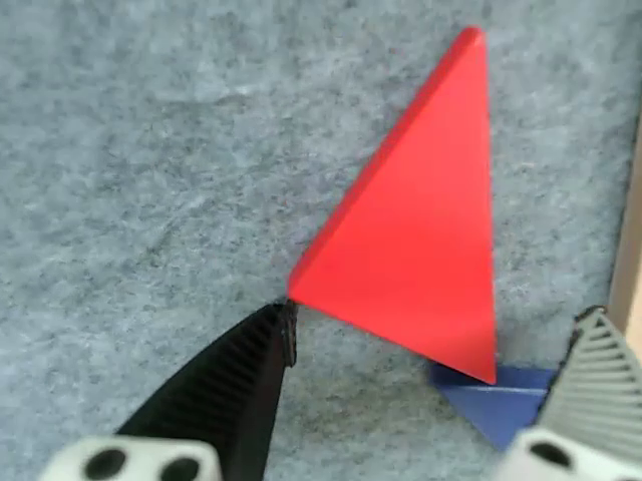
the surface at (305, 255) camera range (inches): 4
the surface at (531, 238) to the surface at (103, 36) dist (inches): 4
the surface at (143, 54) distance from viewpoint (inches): 3
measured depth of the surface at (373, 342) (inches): 5
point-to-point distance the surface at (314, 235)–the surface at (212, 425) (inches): 2
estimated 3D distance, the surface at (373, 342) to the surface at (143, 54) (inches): 4
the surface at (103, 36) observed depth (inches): 3
